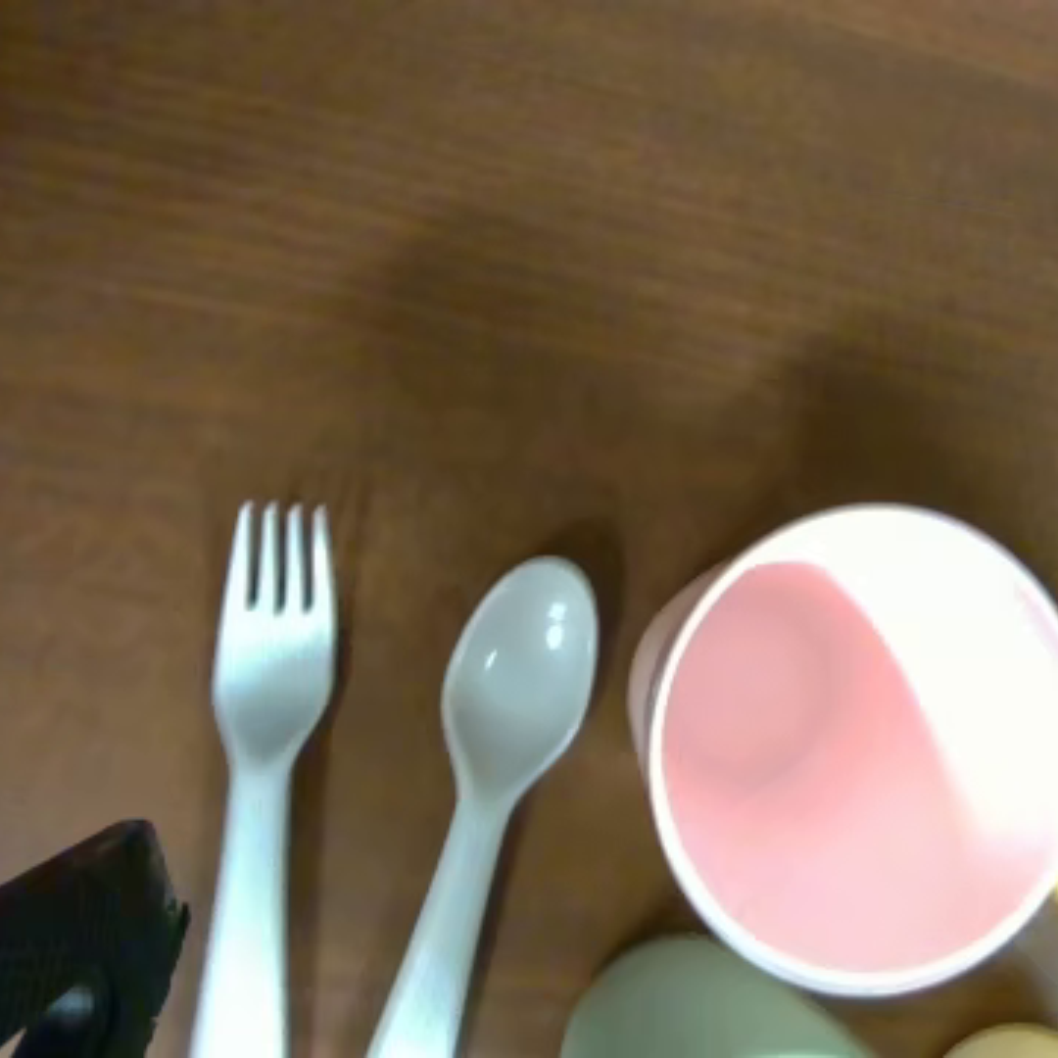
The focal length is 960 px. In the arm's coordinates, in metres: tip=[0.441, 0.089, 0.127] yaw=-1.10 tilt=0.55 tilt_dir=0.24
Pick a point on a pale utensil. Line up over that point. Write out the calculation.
Pale utensil: pixel (515, 689)
Spot straight below the gripper: (558, 714)
Error right in the picture ≈ -0.011 m
Error up in the picture ≈ 0.005 m
Picture right, in the arm's axes = (cos(yaw), sin(yaw)) = (cos(-1.10), sin(-1.10)) = (0.454, -0.891)
Picture up, in the arm's axes = (-sin(yaw), cos(yaw)) = (0.891, 0.454)
Move = error right × picture right + error up × picture up = -0.011 × (0.454, -0.891) + 0.005 × (0.891, 0.454) = (-0.001, 0.012) m
Target = tip + move = (0.441, 0.089) + (-0.001, 0.012) = (0.440, 0.101) m
Length of the move = √((-0.001)² + 0.012²) = 0.012 m
Lined up before moving (within 0.02 m)? 0.012 < 0.02, so yes
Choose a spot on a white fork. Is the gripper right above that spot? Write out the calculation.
White fork: pixel (274, 656)
Spot straight below the gripper: (558, 714)
Error right in the picture ≈ -0.065 m
Error up in the picture ≈ 0.013 m
Picture right, in the arm's axes = (cos(yaw), sin(yaw)) = (cos(-1.10), sin(-1.10)) = (0.454, -0.891)
Picture up, in the arm's axes = (-sin(yaw), cos(yaw)) = (0.891, 0.454)
Move = error right × picture right + error up × picture up = -0.065 × (0.454, -0.891) + 0.013 × (0.891, 0.454) = (-0.018, 0.064) m
Target = tip + move = (0.441, 0.089) + (-0.018, 0.064) = (0.423, 0.153) m
Length of the move = √((-0.018)² + 0.064²) = 0.066 m
Lined up (within 0.02 m)? 0.066 ≥ 0.02, so no
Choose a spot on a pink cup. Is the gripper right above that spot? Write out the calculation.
Pink cup: pixel (862, 730)
Spot straight below the gripper: (558, 714)
Error right in the picture ≈ 0.067 m
Error up in the picture ≈ -0.001 m
Picture right, in the arm's axes = (cos(yaw), sin(yaw)) = (cos(-1.10), sin(-1.10)) = (0.454, -0.891)
Picture up, in the arm's axes = (-sin(yaw), cos(yaw)) = (0.891, 0.454)
Move = error right × picture right + error up × picture up = 0.067 × (0.454, -0.891) + (-0.001) × (0.891, 0.454) = (0.030, -0.060) m
Target = tip + move = (0.441, 0.089) + (0.030, -0.060) = (0.471, 0.029) m
Length of the move = √(0.030² + (-0.060)²) = 0.067 m
Lined up (within 0.02 m)? 0.067 ≥ 0.02, so no
